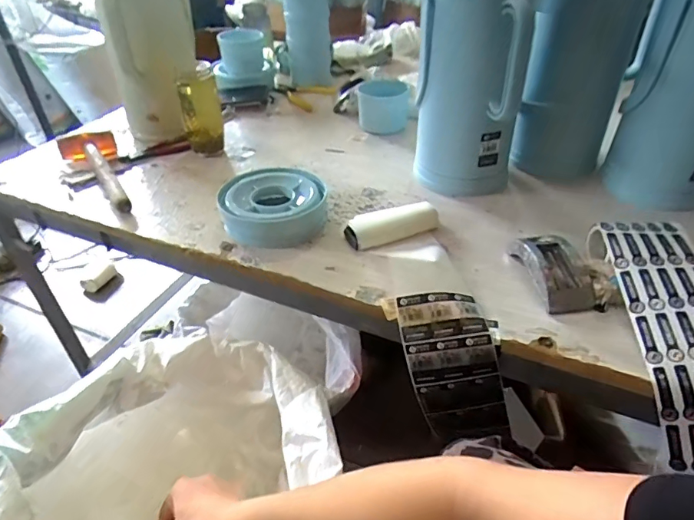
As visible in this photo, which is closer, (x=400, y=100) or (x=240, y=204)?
(x=240, y=204)

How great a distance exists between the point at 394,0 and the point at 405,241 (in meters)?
2.146

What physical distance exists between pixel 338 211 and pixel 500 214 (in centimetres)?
24.5

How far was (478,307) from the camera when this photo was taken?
548mm

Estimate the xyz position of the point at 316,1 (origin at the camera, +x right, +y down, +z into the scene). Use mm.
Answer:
(-66, -561, 1020)

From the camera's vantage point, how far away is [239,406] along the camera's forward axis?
1.976 feet

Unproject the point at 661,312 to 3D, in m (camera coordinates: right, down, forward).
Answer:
(0.336, 0.056, 0.502)

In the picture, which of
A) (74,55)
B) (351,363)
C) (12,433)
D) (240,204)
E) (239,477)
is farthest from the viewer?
(74,55)

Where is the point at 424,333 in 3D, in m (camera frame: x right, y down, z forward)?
(0.088, 0.084, 0.538)

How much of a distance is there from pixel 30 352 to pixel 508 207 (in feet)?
4.193

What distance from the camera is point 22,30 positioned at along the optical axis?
1811 mm

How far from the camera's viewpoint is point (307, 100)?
3.503 ft

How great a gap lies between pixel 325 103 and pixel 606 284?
72.2cm

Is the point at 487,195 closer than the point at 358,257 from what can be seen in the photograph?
No

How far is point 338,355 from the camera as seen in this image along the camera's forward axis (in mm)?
929

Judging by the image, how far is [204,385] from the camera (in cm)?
61.3

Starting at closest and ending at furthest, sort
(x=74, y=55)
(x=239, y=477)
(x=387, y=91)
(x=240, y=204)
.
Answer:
(x=239, y=477) → (x=240, y=204) → (x=387, y=91) → (x=74, y=55)

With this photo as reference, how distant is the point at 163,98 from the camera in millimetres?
891

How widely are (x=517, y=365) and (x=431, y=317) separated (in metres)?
0.106

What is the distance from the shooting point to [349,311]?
1.916ft

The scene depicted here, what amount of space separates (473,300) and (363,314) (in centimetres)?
13.3

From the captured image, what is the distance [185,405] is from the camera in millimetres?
615

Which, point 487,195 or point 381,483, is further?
point 487,195
